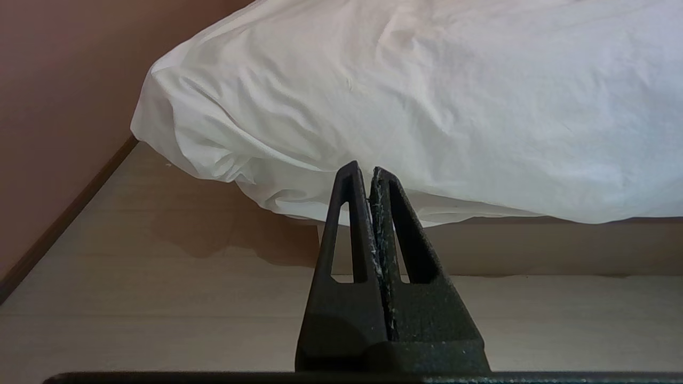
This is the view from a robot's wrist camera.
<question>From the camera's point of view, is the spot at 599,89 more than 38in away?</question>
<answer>No.</answer>
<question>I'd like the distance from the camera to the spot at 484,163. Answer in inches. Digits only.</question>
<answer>21.6</answer>
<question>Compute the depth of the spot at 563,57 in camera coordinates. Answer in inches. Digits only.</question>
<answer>20.8</answer>
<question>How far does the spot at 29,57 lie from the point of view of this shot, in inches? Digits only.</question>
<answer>40.3</answer>
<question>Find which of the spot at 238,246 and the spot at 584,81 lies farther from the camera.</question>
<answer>spot at 238,246</answer>
